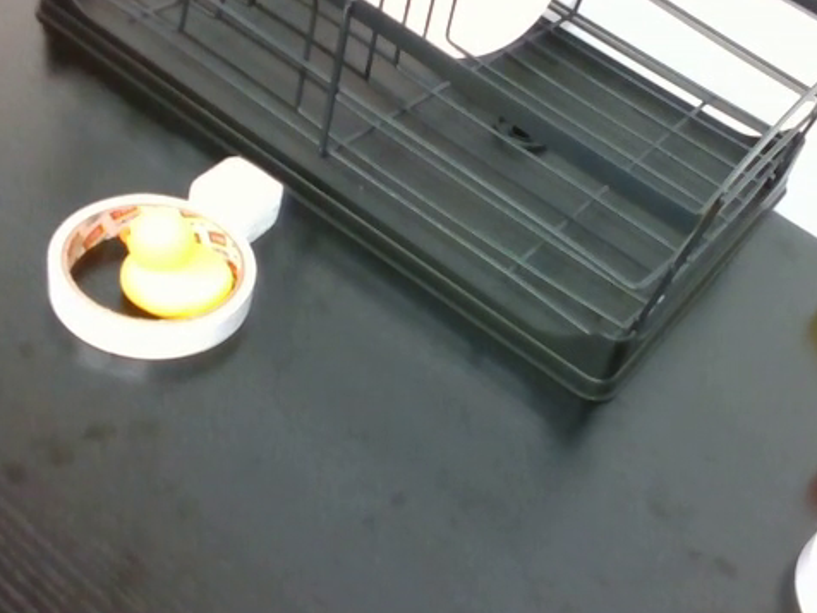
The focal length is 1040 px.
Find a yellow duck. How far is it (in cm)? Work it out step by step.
Location: (174, 277)
Edges: (128, 229), (206, 311)
Size in pixels = sqrt((206 - 128)^2 + (311 - 229)^2) = 113 px
Physical size ≈ 5.3 cm
Depth = focal length * physical size / size in pixels = 1040 * 5.3 / 113 = 48.8 cm
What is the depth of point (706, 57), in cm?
78.4
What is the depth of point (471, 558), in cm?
46.7
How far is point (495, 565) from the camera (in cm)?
46.8
